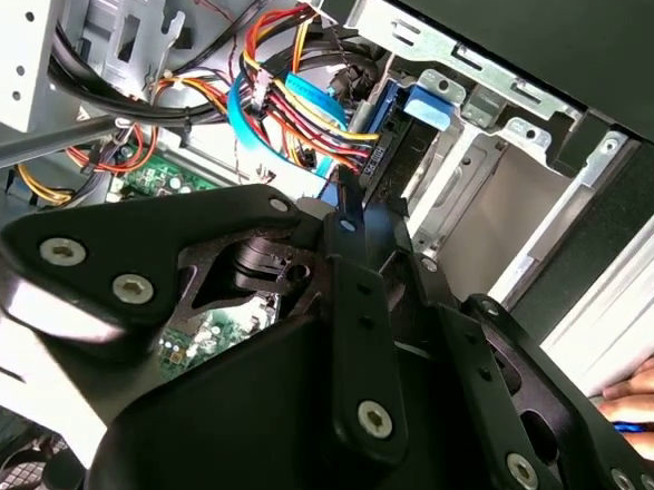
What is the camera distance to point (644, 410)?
335mm

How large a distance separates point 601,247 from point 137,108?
0.239 metres

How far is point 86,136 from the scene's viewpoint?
10.63 inches

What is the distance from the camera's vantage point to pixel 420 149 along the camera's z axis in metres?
0.169

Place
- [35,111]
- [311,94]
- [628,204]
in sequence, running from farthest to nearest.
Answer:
1. [311,94]
2. [35,111]
3. [628,204]

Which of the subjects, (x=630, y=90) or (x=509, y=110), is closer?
(x=630, y=90)

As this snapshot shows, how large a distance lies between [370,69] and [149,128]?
0.542 feet

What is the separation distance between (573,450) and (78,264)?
0.098 metres

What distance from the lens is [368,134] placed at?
164 mm

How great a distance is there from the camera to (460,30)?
0.431 feet

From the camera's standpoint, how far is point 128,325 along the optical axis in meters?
0.065

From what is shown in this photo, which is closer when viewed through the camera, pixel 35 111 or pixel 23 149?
pixel 35 111

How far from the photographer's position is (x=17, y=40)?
0.160 meters

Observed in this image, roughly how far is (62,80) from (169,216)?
0.558 ft

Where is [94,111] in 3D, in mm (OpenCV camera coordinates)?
(-146, -83, 275)

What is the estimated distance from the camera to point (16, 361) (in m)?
0.071

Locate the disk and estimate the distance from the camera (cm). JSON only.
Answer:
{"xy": [373, 155], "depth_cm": 16.2}

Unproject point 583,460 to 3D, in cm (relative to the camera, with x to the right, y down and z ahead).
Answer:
(5.0, 4.2, 8.4)
